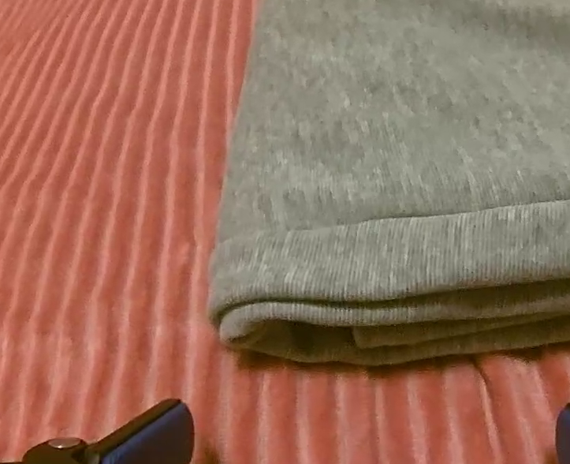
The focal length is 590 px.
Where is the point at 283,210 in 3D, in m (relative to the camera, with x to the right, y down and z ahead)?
(0.000, -0.006, 0.168)

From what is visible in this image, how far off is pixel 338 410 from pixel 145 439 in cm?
7.0

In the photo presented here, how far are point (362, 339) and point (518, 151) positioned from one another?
7.2 centimetres

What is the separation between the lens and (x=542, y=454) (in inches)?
5.65

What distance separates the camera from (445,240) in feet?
0.48

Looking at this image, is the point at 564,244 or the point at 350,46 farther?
the point at 350,46

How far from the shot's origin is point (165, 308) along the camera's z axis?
0.19 m

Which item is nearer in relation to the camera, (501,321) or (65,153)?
(501,321)

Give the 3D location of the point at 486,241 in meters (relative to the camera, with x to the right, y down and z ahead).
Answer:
(0.052, 0.002, 0.144)

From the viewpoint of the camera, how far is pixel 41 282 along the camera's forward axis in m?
0.21

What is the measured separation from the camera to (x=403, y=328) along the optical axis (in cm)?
16.2

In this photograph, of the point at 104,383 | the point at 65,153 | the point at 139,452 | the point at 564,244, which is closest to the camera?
the point at 139,452

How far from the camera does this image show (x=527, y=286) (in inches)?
5.82

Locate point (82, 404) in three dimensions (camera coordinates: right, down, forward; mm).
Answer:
(-65, 53, 171)

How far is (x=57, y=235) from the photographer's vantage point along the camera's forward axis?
0.734ft

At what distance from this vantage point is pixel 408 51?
0.20 m

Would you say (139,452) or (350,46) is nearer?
(139,452)

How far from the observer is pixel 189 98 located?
0.28 m

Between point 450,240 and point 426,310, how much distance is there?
0.79 inches

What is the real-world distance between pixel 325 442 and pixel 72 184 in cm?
15.8

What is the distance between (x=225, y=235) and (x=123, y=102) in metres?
0.15

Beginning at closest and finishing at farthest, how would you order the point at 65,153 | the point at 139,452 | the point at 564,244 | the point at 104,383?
1. the point at 139,452
2. the point at 564,244
3. the point at 104,383
4. the point at 65,153

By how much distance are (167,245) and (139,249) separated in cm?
1.1
